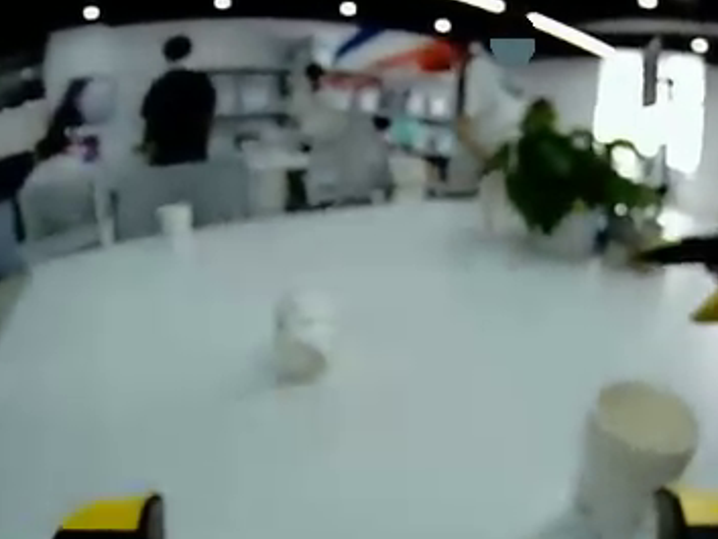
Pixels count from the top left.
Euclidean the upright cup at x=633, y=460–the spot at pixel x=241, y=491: 26.7 centimetres.
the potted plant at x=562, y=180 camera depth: 74.8 centimetres.
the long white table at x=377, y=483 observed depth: 29.6 centimetres.
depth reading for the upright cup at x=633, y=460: 17.6 centimetres.
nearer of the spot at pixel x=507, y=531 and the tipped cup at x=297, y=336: The spot at pixel x=507, y=531.
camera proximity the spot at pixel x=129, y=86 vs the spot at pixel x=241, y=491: The spot at pixel x=241, y=491.
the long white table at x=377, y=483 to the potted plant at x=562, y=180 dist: 67.3 centimetres.
